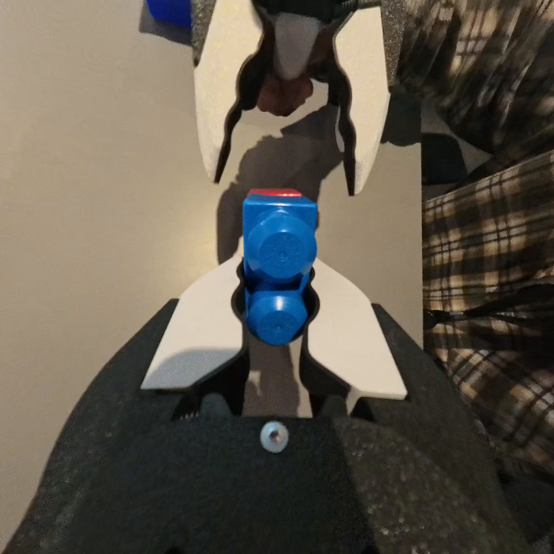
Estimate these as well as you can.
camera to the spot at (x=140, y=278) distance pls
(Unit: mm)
Around 247 mm.
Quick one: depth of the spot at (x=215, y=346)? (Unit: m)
The spot at (x=215, y=346) sits about 0.074 m away.
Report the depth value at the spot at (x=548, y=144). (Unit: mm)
Close to 254 mm.
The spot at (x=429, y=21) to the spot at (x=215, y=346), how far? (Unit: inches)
That's roughly 13.5 in.
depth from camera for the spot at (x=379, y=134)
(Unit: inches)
That's 5.3 in.
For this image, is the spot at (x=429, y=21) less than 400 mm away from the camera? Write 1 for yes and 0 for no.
1
